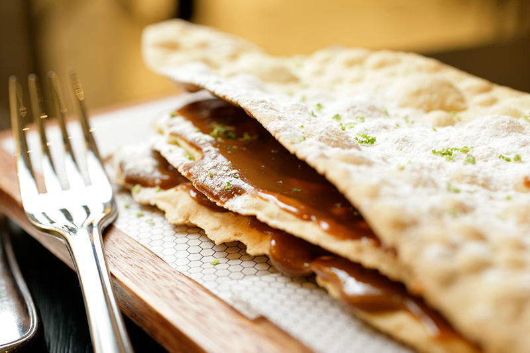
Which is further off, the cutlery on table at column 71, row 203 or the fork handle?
Farther: the cutlery on table

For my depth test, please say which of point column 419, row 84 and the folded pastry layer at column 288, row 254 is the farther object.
Point column 419, row 84, I'd say.

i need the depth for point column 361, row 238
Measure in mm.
Estimated at 158mm.

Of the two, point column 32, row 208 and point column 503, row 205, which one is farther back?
Point column 32, row 208 is deeper.

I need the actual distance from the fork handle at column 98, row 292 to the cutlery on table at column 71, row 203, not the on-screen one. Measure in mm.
Somewhere around 45mm.

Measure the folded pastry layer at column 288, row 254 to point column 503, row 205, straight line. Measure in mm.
Just about 54mm.

